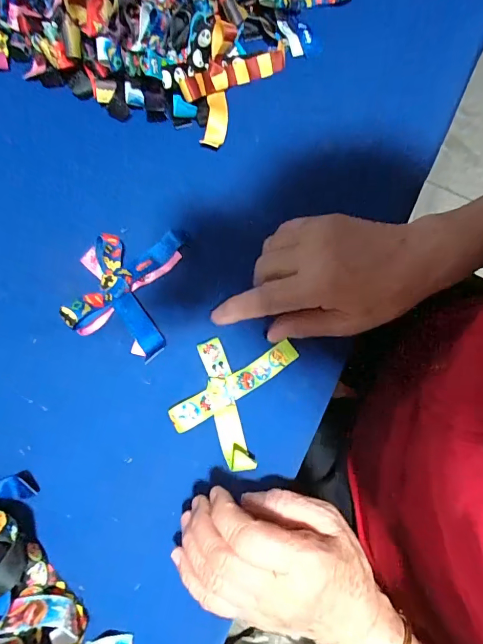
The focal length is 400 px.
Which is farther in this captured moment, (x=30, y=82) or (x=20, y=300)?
(x=30, y=82)

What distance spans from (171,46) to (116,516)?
0.45 meters

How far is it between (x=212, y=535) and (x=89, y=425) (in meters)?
0.14

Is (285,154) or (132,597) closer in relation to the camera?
(132,597)

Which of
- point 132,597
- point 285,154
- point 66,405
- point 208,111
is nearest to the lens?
point 132,597

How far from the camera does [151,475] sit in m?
0.33

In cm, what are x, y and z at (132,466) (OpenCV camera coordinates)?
(-9.0, 11.9, 32.8)

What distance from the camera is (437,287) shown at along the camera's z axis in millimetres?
293

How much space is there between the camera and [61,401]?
345 mm

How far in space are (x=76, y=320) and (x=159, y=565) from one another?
20.6cm

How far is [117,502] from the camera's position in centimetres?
32.1

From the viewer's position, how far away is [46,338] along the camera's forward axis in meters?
0.36

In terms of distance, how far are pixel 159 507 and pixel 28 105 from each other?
429 millimetres

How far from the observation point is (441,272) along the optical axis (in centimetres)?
28.5

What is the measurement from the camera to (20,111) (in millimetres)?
428

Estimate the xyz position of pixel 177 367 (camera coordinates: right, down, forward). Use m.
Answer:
(-0.056, 0.040, 0.349)

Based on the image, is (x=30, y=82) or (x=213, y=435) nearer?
(x=213, y=435)

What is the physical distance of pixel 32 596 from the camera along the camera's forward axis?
11.65 inches

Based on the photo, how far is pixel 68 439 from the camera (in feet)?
1.10

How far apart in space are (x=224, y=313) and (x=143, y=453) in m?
0.14

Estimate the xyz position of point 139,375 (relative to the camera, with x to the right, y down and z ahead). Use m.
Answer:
(-0.089, 0.047, 0.347)

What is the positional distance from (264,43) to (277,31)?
0.065 ft

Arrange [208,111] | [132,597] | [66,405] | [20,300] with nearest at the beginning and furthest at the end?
1. [132,597]
2. [66,405]
3. [20,300]
4. [208,111]
